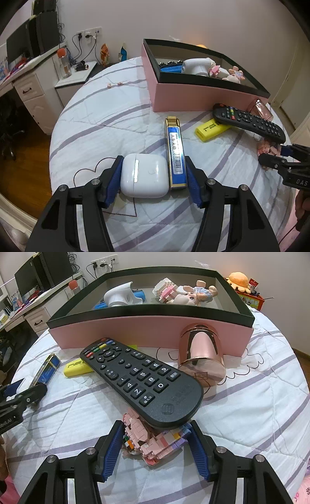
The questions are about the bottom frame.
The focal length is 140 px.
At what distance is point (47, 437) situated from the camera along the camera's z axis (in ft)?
0.378

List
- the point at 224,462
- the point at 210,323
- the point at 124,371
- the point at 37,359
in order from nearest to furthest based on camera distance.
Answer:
the point at 224,462 < the point at 124,371 < the point at 210,323 < the point at 37,359

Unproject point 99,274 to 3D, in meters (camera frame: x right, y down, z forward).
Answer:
(-0.477, -0.906, 0.901)

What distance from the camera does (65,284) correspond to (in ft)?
2.495

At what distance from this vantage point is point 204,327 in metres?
0.130

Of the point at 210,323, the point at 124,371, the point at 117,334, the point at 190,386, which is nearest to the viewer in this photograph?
the point at 190,386

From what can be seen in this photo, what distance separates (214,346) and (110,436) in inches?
4.43

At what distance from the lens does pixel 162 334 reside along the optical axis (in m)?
0.156

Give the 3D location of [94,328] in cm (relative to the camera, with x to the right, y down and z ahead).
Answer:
(-7.7, -6.5, 16.1)

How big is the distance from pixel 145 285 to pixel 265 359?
12.05 inches

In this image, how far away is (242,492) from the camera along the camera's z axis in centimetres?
7.1

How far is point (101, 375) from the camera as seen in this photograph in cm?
11.7

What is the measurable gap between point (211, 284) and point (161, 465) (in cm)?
36.0

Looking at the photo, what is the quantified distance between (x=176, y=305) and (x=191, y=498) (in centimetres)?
17.3

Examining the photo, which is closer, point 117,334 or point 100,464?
point 100,464

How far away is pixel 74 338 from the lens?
17.8cm

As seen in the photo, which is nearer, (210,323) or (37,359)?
(210,323)

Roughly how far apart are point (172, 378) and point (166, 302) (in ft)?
0.631

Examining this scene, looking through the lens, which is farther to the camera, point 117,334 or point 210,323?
point 117,334

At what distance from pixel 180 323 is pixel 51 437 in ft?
0.620

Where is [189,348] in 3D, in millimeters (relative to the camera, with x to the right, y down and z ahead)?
(31, -26, 120)

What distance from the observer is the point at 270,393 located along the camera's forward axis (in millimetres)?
121

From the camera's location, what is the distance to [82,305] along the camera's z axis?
0.231 metres
